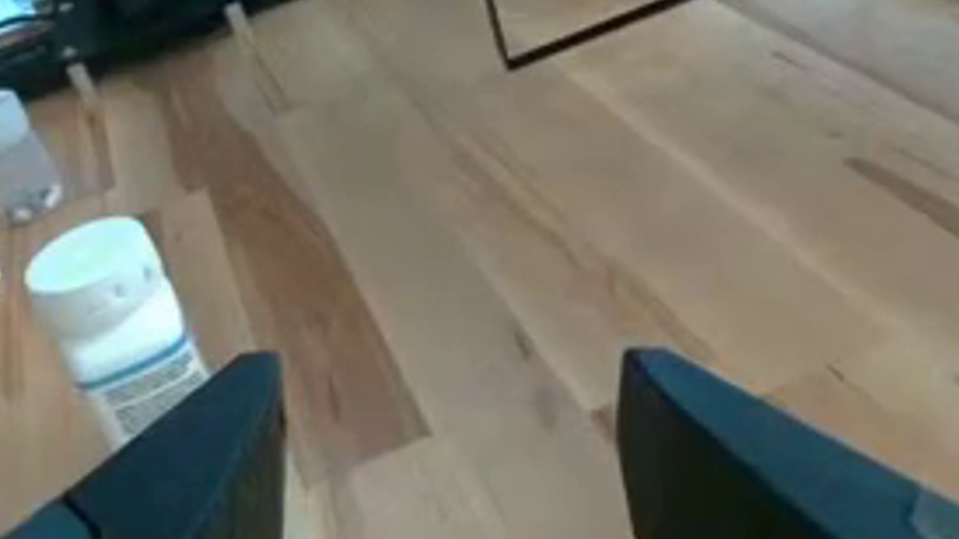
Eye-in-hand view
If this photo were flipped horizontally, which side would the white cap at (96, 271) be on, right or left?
right
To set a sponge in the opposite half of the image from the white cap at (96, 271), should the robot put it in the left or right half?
right
